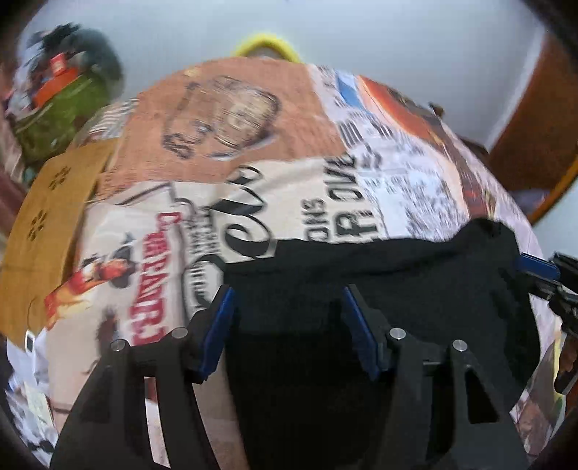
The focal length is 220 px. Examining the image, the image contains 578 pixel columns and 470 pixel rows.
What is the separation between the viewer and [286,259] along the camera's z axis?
172 millimetres

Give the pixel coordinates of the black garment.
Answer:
(416, 275)

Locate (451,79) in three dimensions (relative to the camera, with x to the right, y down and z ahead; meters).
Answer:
(1.141, -1.086, 0.960)

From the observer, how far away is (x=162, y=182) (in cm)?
28.3

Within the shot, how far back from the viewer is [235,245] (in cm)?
21.8

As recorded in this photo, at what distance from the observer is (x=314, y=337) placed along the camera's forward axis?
136mm

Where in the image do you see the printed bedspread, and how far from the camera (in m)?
(252,151), 0.326 m

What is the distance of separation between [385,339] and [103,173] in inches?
16.32

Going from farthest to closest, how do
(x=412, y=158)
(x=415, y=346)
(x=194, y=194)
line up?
(x=194, y=194) > (x=412, y=158) > (x=415, y=346)

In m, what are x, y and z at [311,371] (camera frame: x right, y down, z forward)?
(0.014, 0.088, 0.125)

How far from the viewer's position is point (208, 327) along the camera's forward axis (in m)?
0.090

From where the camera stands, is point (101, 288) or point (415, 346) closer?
point (415, 346)

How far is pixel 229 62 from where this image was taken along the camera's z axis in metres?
0.403

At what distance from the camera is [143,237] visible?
23.1 centimetres

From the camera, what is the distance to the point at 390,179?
0.833 feet

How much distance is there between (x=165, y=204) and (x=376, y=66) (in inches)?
54.36

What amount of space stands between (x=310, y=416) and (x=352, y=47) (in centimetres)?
143.2

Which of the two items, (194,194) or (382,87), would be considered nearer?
(194,194)

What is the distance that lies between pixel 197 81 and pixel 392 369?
0.517m
